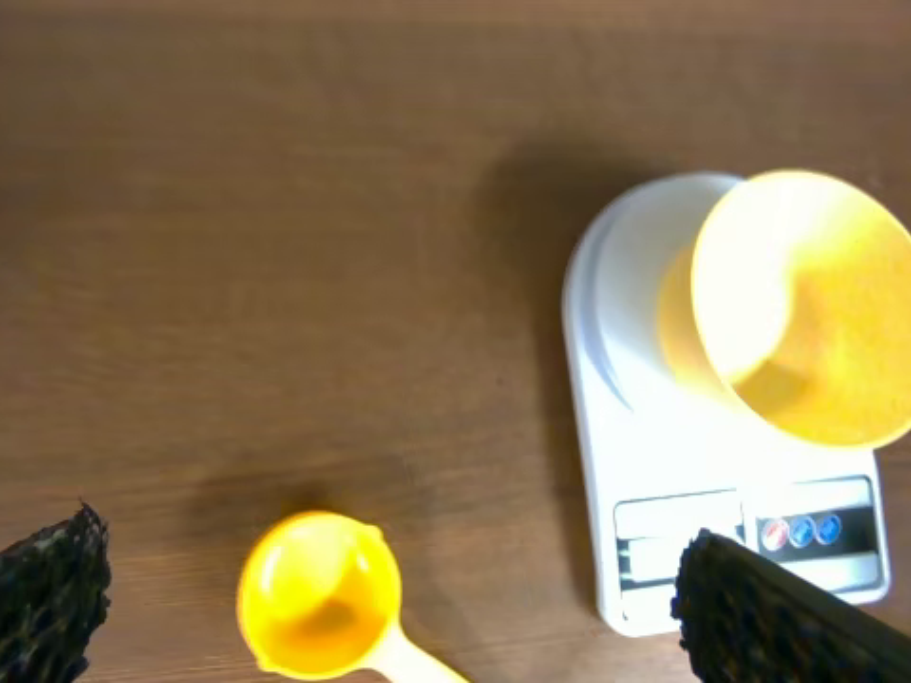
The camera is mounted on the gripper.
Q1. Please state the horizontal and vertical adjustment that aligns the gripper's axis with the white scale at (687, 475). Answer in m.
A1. Aligning the claw with the white scale at (687, 475) in the gripper frame takes 0.136 m right and 0.114 m down.

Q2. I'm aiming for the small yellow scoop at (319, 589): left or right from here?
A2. Should be left.

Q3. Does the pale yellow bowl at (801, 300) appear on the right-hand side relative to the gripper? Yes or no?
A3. yes

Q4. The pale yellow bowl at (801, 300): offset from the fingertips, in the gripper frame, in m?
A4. It's 0.196 m right, 0.042 m down and 0.209 m forward in the gripper's frame.

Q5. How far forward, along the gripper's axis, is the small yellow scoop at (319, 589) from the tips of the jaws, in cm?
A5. 12.7 cm or so.

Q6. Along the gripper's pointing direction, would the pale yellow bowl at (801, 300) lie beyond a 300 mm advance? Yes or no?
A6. no

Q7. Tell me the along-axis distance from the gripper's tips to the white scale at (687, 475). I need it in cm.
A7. Close to 16.5 cm.

